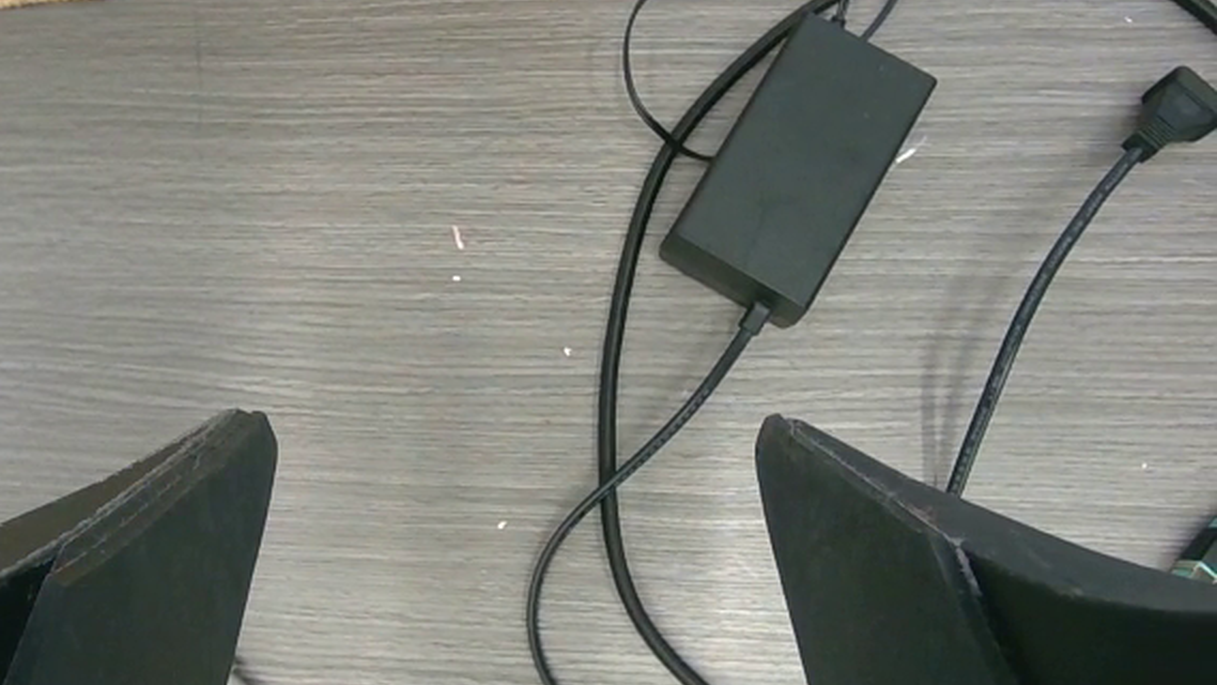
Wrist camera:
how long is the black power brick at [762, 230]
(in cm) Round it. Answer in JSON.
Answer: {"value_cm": 11}
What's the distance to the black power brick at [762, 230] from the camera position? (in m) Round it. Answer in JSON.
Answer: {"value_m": 0.30}
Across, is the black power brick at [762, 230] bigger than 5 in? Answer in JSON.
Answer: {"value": false}
